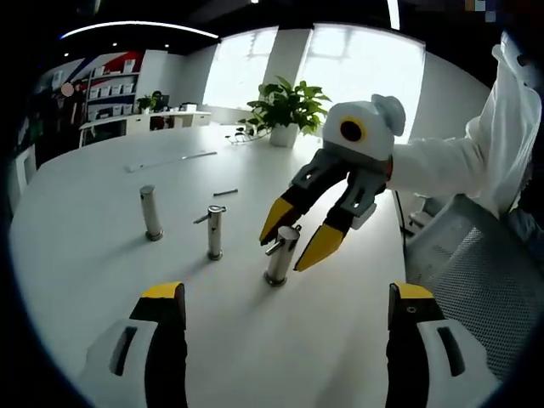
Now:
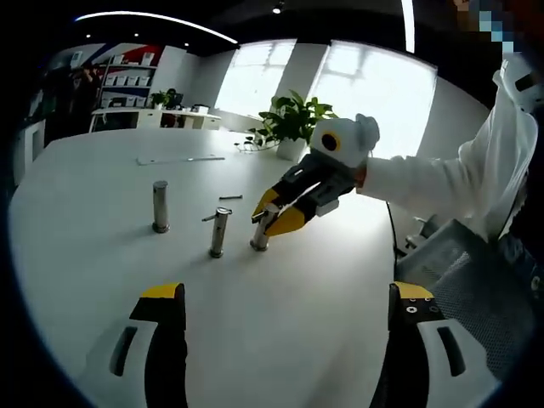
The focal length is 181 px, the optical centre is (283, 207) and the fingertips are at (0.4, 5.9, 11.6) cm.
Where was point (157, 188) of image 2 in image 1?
[144, 194]
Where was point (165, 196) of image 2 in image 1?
[153, 201]
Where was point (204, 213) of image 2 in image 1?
[198, 213]
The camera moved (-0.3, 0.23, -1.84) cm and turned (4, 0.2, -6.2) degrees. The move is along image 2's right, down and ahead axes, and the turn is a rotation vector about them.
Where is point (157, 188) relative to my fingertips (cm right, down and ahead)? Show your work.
In image 1: (144, 194)
Lens distortion: too large to triangulate
Depth by eye ≈ 16.9 cm
Right of the camera ≈ -14.4 cm
Down from the camera ≈ -2.2 cm
Offset = (right, down, depth) − fingertips = (-14.4, -2.2, 16.9) − (0.4, 5.9, 11.6) = (-14.8, -8.1, 5.3) cm
Between the fingers? no
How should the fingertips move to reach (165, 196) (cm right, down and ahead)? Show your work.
In image 1: (153, 201)
Lens distortion: too large to triangulate
Depth by eye ≈ 18.2 cm
Right of the camera ≈ -14.1 cm
Down from the camera ≈ -1.4 cm
Offset = (right, down, depth) − fingertips = (-14.1, -1.4, 18.2) − (0.4, 5.9, 11.6) = (-14.5, -7.3, 6.6) cm
Between the fingers? no
